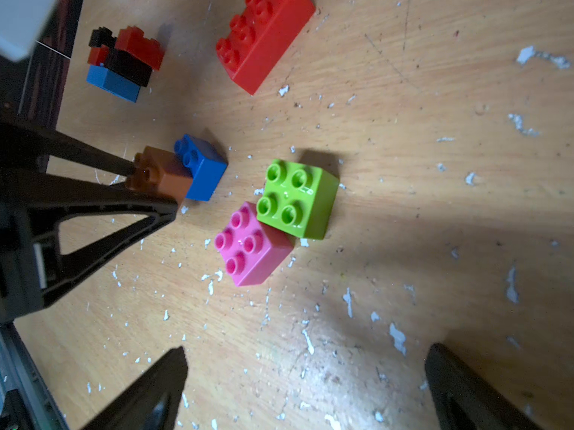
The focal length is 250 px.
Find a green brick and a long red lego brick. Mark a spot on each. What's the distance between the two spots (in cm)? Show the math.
Green brick: pixel (301, 188), depth ~ 11.3 cm
Long red lego brick: pixel (274, 17), depth ~ 14.7 cm
Offset across the image ~ 9.8 cm
Depth offset = 14.7 - 11.3 = 3.4 cm
Distance = sqrt(offset across the image**2 + depth offset**2) = sqrt(9.8**2 + 3.4**2) = 10.4 cm
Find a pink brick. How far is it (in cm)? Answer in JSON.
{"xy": [254, 247], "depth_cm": 12.3}
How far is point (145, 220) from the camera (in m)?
0.159
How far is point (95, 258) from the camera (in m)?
0.134
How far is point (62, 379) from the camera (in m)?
0.294
